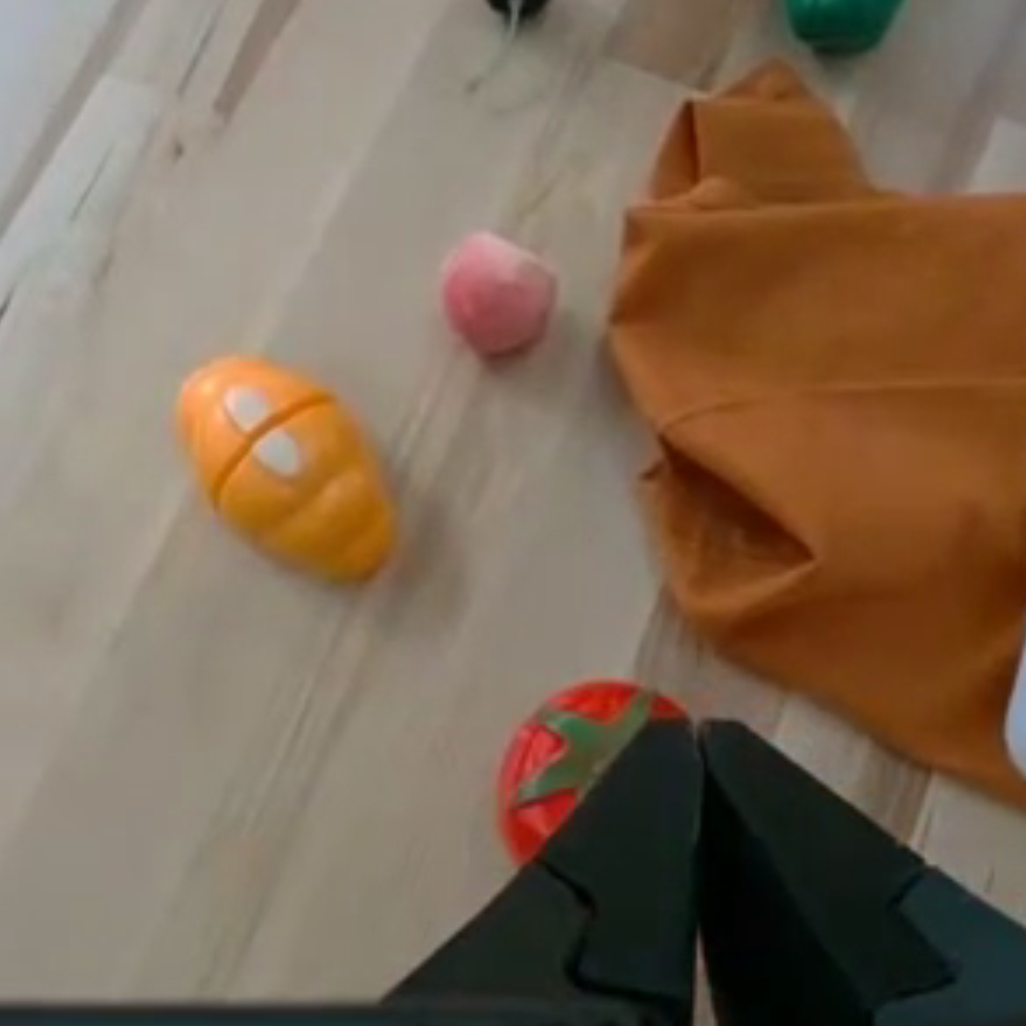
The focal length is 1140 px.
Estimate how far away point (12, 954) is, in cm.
28.9
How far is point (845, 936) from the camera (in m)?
0.065
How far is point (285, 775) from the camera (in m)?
0.303
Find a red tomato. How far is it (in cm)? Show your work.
Location: (569, 744)
Endpoints: (502, 814), (638, 687)
Span in the image = √((638 - 502)² + (814 - 687)²) = 186 px
True span ≈ 4.4 cm
Depth = focal length · true span / span in the image = 1140 · 4.4 / 186 = 27.0 cm
